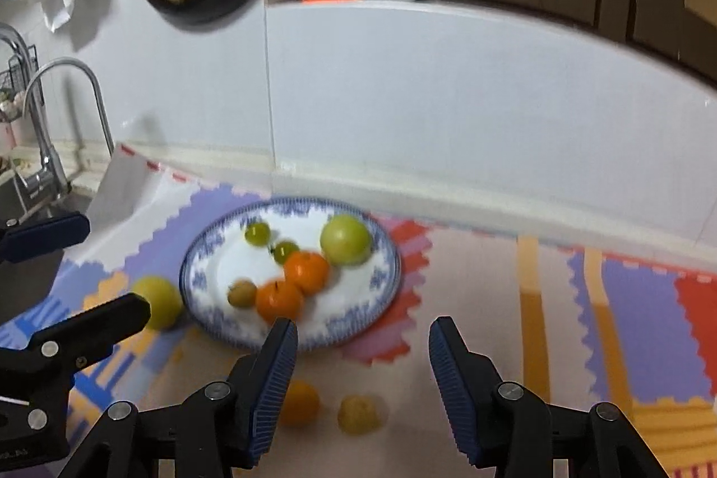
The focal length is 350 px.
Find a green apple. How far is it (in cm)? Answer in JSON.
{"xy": [346, 240], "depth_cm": 31.8}
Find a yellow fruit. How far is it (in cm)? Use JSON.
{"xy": [360, 414], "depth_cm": 19.6}
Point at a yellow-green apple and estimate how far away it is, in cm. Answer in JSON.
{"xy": [161, 302], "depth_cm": 24.6}
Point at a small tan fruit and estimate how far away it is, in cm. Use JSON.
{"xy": [242, 293], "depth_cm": 27.9}
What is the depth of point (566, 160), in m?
0.318
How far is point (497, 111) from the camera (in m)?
0.315
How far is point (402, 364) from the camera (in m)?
0.254
